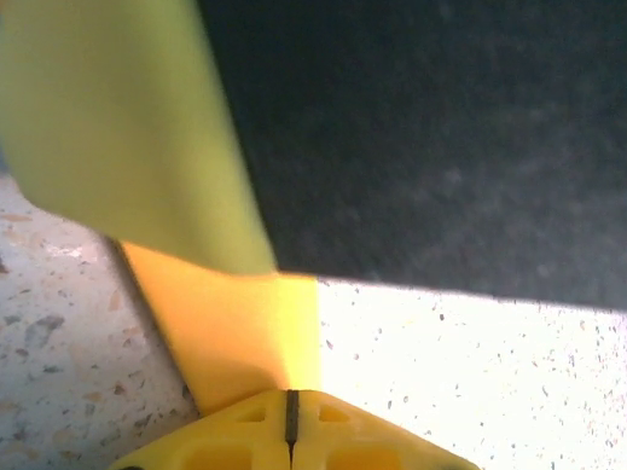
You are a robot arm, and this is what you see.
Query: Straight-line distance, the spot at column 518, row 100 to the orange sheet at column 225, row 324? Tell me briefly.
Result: It comes to 2.4 inches.
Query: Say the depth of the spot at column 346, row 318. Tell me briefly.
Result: It's roughly 4.3 inches from the lens.
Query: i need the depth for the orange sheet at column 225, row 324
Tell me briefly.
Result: I'd say 3.2 inches.
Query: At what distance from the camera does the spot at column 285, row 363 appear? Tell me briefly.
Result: The spot at column 285, row 363 sits about 3.6 inches away.
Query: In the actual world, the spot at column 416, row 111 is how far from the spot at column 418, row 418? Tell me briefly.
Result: Around 4.4 inches, point to point.
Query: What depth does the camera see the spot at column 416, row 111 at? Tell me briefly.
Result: Around 1.3 inches.
